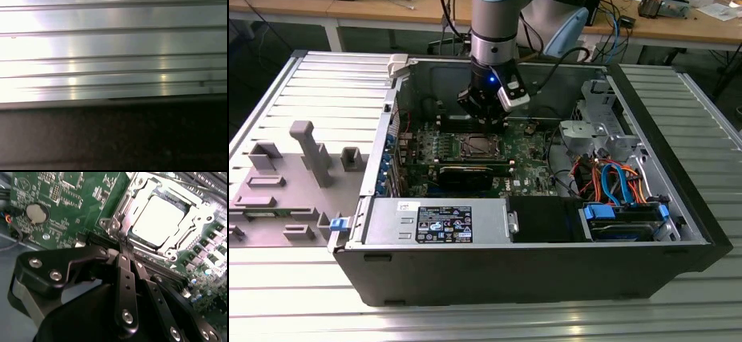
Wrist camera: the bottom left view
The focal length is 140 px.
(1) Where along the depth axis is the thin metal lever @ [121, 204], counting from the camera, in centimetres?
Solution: Roughly 13.5 centimetres.
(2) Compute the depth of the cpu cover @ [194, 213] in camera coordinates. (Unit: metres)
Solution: Roughly 0.136 metres.
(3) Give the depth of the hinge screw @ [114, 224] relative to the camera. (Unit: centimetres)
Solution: Roughly 14.6 centimetres.
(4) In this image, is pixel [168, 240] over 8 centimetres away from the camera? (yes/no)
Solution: Yes.
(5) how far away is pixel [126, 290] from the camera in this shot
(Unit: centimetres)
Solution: Roughly 8.0 centimetres.
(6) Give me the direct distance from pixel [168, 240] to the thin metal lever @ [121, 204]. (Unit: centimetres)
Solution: Roughly 6.3 centimetres.
